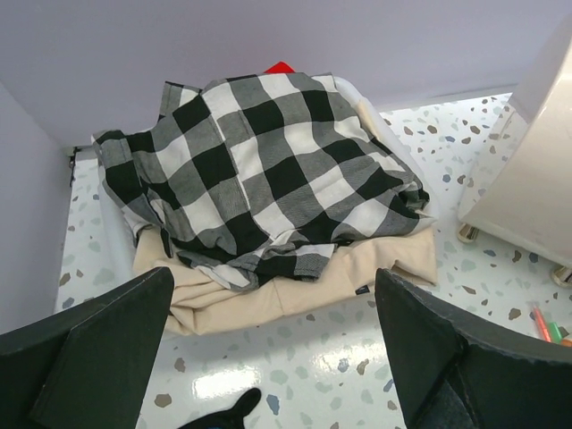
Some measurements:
Query: Tell me which of the point at (172, 161) and the point at (468, 78) is more distant from the lens.
[A] the point at (468, 78)
[B] the point at (172, 161)
Result: [A] the point at (468, 78)
Query: Checking: how far is the point at (232, 409) from my camera right now?
[A] 0.96 metres
[B] 0.60 metres
[C] 0.38 metres
[D] 1.54 metres
Result: [C] 0.38 metres
Query: Say which is more distant from the camera: the point at (249, 147) or the point at (479, 239).
[A] the point at (249, 147)
[B] the point at (479, 239)
Result: [B] the point at (479, 239)
